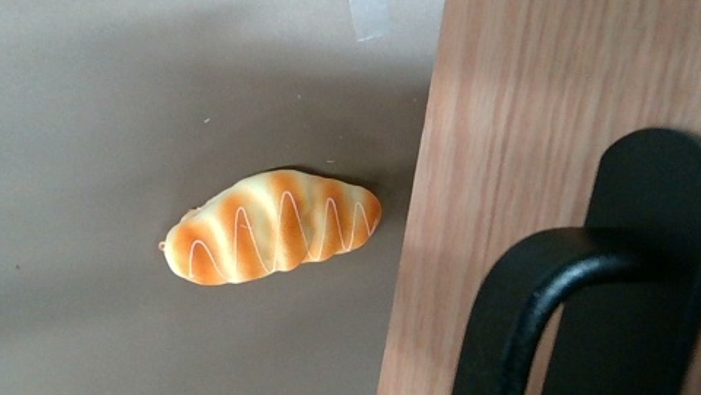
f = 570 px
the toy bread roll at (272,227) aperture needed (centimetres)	6.0
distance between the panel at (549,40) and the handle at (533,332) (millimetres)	73
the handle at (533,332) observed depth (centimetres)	10.4
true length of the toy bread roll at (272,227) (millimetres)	133
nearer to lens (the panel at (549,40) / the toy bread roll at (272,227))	panel
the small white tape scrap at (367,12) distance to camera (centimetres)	34.7
